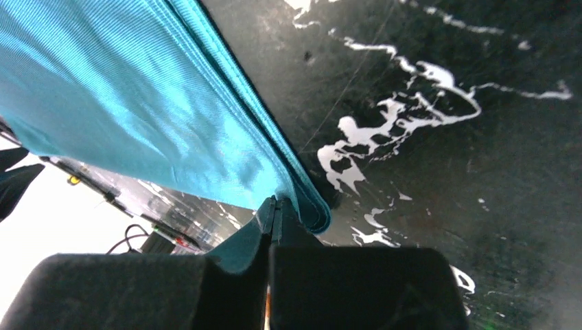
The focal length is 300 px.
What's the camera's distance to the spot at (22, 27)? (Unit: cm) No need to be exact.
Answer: 13 cm
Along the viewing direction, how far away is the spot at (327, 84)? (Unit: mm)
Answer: 73 mm
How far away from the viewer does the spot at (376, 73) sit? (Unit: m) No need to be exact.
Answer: 0.06 m
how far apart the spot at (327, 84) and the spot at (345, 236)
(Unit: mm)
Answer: 99 mm
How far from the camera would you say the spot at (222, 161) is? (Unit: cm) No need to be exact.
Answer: 15 cm
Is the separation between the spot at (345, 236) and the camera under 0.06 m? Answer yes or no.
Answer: no
